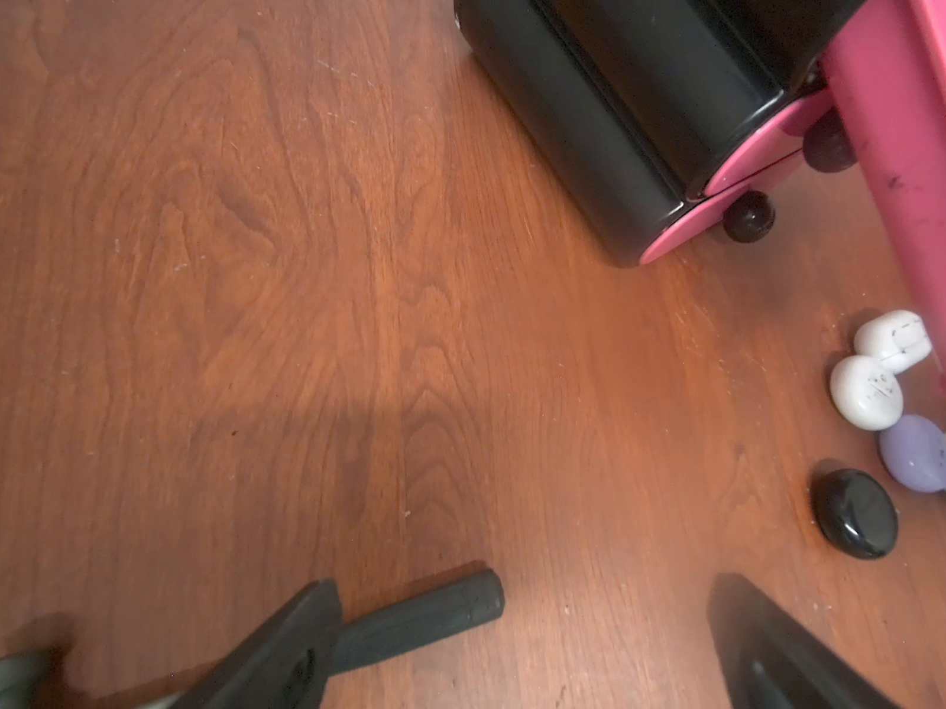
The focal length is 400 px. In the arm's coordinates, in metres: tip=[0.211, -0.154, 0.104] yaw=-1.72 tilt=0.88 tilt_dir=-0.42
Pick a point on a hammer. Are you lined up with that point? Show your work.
Hammer: pixel (417, 620)
Where the gripper would land if it went straight down: (464, 558)
Error right in the image ≈ -0.019 m
Error up in the image ≈ -0.020 m
Image right, in the arm's axes = (cos(yaw), sin(yaw)) = (cos(-1.72), sin(-1.72)) = (-0.149, -0.989)
Image up, in the arm's axes = (-sin(yaw), cos(yaw)) = (0.989, -0.149)
Move = error right × image right + error up × image up = -0.019 × (-0.149, -0.989) + (-0.020) × (0.989, -0.149) = (-0.017, 0.022) m
Target = tip + move = (0.211, -0.154) + (-0.017, 0.022) = (0.194, -0.132) m
Length of the move = √((-0.017)² + 0.022²) = 0.028 m
Lined up (within 0.02 m)? 0.028 ≥ 0.02, so no
